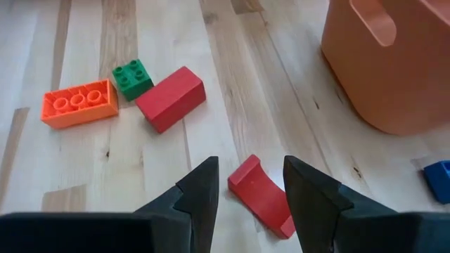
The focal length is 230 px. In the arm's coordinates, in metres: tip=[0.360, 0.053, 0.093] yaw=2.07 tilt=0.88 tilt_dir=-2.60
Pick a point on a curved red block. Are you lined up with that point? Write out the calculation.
Curved red block: pixel (261, 195)
Where the gripper would land if it went straight down: (245, 205)
Gap right in the picture ≈ 0.014 m
Gap up in the picture ≈ 0.007 m
Picture right, in the arm's axes = (cos(yaw), sin(yaw)) = (cos(2.07), sin(2.07)) = (-0.479, 0.878)
Picture up, in the arm's axes = (-sin(yaw), cos(yaw)) = (-0.878, -0.479)
Move = gap right · picture right + gap up · picture up = 0.014 · (-0.479, 0.878) + 0.007 · (-0.878, -0.479) = (-0.013, 0.009) m
Goal = tip + move = (0.360, 0.053) + (-0.013, 0.009) = (0.347, 0.062) m
Distance to move = √((-0.013)² + 0.009²) = 0.016 m
Lined up (within 0.02 m)? 0.016 < 0.02, so yes
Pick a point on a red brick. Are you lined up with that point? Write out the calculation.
Red brick: pixel (171, 98)
Where the gripper would land if it went straight down: (245, 205)
Gap right in the picture ≈ -0.064 m
Gap up in the picture ≈ 0.089 m
Picture right, in the arm's axes = (cos(yaw), sin(yaw)) = (cos(2.07), sin(2.07)) = (-0.479, 0.878)
Picture up, in the arm's axes = (-sin(yaw), cos(yaw)) = (-0.878, -0.479)
Move = gap right · picture right + gap up · picture up = -0.064 · (-0.479, 0.878) + 0.089 · (-0.878, -0.479) = (-0.047, -0.099) m
Goal = tip + move = (0.360, 0.053) + (-0.047, -0.099) = (0.313, -0.046) m
Distance to move = √((-0.047)² + (-0.099)²) = 0.110 m
Lined up (within 0.02 m)? 0.110 ≥ 0.02, so no
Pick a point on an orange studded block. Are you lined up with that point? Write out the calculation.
Orange studded block: pixel (79, 103)
Where the gripper would land if it went straight down: (245, 205)
Gap right in the picture ≈ -0.156 m
Gap up in the picture ≈ 0.090 m
Picture right, in the arm's axes = (cos(yaw), sin(yaw)) = (cos(2.07), sin(2.07)) = (-0.479, 0.878)
Picture up, in the arm's axes = (-sin(yaw), cos(yaw)) = (-0.878, -0.479)
Move = gap right · picture right + gap up · picture up = -0.156 · (-0.479, 0.878) + 0.090 · (-0.878, -0.479) = (-0.004, -0.180) m
Goal = tip + move = (0.360, 0.053) + (-0.004, -0.180) = (0.356, -0.127) m
Distance to move = √((-0.004)² + (-0.180)²) = 0.180 m
Lined up (within 0.02 m)? 0.180 ≥ 0.02, so no
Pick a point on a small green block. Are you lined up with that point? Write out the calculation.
Small green block: pixel (131, 78)
Where the gripper would land if it went straight down: (245, 205)
Gap right in the picture ≈ -0.113 m
Gap up in the picture ≈ 0.123 m
Picture right, in the arm's axes = (cos(yaw), sin(yaw)) = (cos(2.07), sin(2.07)) = (-0.479, 0.878)
Picture up, in the arm's axes = (-sin(yaw), cos(yaw)) = (-0.878, -0.479)
Move = gap right · picture right + gap up · picture up = -0.113 · (-0.479, 0.878) + 0.123 · (-0.878, -0.479) = (-0.054, -0.158) m
Goal = tip + move = (0.360, 0.053) + (-0.054, -0.158) = (0.306, -0.105) m
Distance to move = √((-0.054)² + (-0.158)²) = 0.167 m
Lined up (within 0.02 m)? 0.167 ≥ 0.02, so no
